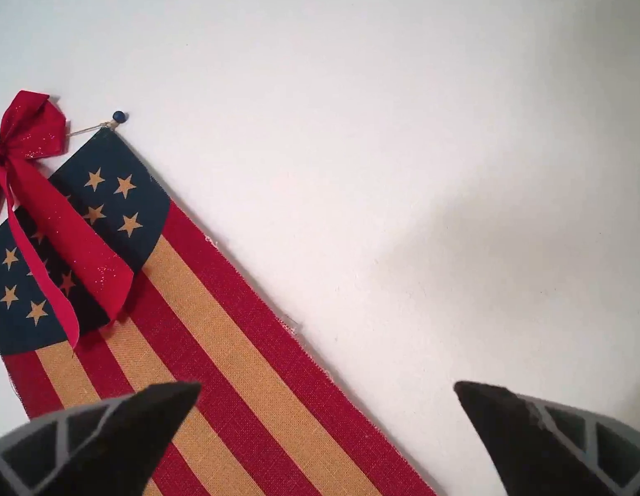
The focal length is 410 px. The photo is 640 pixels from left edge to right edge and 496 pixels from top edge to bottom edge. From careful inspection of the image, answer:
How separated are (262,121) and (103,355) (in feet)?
1.279

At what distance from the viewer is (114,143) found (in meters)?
0.621

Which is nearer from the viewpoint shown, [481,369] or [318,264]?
[481,369]

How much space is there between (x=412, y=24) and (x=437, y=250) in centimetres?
37.2

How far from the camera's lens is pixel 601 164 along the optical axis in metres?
0.492

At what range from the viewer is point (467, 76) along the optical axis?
56.6 centimetres

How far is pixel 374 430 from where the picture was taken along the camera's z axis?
416 mm

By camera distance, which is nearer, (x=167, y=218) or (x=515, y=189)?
(x=515, y=189)

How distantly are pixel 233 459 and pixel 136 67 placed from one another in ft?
2.106

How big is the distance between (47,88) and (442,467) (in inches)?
35.07

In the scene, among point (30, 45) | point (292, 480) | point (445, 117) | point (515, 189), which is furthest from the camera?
point (30, 45)

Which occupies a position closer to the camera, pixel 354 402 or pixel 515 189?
pixel 354 402

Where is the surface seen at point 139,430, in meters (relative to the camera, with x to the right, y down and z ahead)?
(-0.041, 0.041, 0.086)

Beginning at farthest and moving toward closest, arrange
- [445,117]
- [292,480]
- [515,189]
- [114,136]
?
1. [114,136]
2. [445,117]
3. [515,189]
4. [292,480]

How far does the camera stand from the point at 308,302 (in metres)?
0.489

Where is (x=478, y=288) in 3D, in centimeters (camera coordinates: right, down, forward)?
(18.6, 4.5, 46.3)

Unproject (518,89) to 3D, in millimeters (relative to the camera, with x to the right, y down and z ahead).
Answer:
(276, -224, 547)

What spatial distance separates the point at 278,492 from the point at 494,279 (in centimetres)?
34.7

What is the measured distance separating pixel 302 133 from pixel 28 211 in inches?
17.60

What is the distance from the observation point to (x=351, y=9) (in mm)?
644

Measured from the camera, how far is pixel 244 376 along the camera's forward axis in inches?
18.18

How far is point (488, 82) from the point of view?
559mm

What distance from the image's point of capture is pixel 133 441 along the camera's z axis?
84mm
